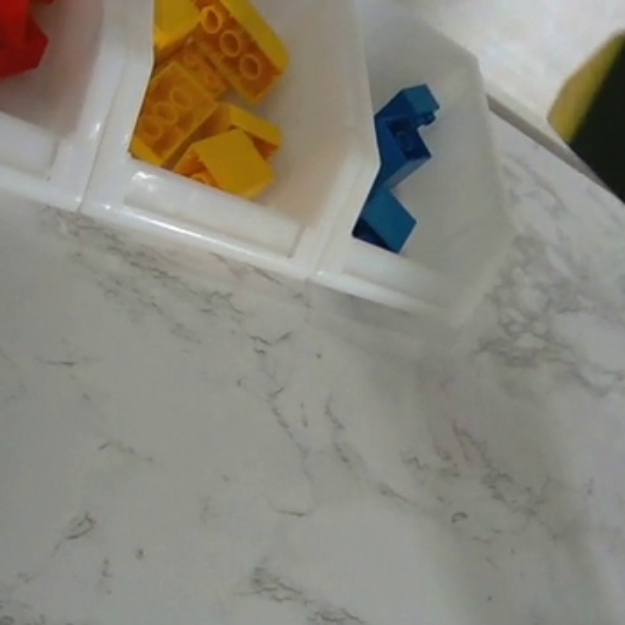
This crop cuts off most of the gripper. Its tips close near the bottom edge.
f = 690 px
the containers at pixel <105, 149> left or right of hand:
left
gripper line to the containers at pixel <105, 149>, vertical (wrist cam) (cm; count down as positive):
-3
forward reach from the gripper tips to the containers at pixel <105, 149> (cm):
23
